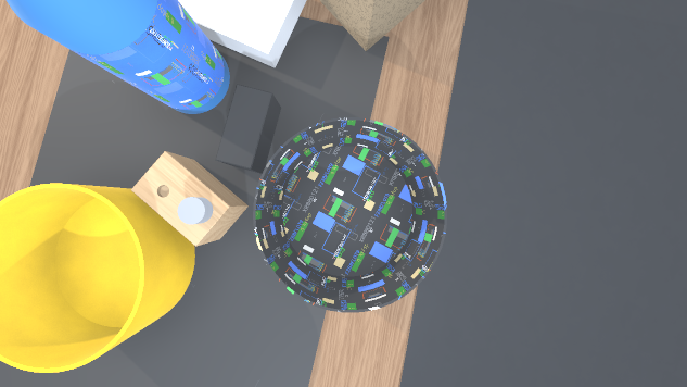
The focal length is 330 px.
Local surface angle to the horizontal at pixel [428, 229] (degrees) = 89
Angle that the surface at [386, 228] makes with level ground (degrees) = 0
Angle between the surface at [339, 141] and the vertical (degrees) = 5
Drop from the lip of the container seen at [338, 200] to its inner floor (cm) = 8
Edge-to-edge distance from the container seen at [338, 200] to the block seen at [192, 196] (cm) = 3
